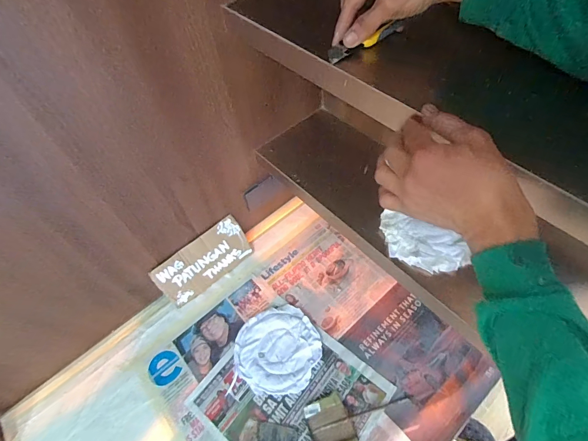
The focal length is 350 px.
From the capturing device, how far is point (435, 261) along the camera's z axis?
57.4 centimetres

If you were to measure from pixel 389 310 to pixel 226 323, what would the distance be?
377mm

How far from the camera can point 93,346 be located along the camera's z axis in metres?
0.79

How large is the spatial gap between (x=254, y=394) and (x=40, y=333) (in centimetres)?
43.1

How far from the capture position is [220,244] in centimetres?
83.9

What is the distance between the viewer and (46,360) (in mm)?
723

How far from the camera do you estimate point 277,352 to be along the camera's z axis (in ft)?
2.48

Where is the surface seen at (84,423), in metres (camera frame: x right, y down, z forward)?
(-0.427, 0.412, 0.708)

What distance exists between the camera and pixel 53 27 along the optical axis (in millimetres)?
398

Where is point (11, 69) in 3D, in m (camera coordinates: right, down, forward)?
(-0.317, -0.169, 0.390)

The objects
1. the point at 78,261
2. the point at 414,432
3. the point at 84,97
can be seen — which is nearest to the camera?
the point at 84,97

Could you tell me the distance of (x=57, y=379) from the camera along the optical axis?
74.7 cm

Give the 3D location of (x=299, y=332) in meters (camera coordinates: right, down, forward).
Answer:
(0.012, 0.248, 0.771)

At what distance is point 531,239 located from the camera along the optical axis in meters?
0.26

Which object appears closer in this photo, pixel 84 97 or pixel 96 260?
pixel 84 97

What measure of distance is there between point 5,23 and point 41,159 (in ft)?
0.55

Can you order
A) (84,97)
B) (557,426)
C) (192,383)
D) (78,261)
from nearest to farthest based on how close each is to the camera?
1. (557,426)
2. (84,97)
3. (78,261)
4. (192,383)

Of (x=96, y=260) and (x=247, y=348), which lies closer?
(x=96, y=260)

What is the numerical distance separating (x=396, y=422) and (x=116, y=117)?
29.21 inches

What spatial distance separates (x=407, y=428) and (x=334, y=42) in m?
0.70

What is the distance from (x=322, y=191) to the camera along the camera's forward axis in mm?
672

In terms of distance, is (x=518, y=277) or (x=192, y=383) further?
(x=192, y=383)

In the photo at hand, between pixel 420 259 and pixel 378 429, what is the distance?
362mm
